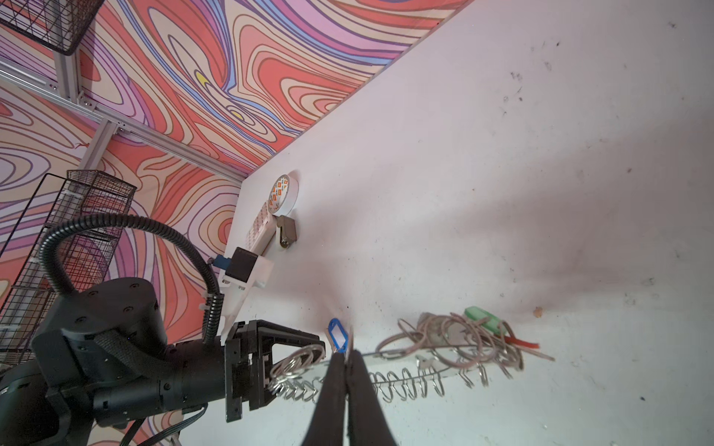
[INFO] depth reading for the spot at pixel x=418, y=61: 15.4 in
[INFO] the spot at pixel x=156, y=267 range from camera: 28.0 in
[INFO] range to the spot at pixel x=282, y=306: 18.2 in
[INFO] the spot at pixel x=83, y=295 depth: 8.0 in
